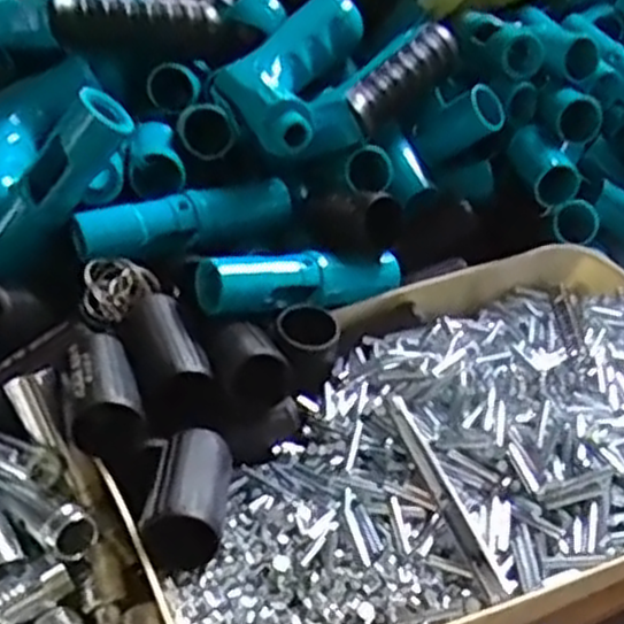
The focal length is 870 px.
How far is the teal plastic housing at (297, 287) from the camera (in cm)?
48.8
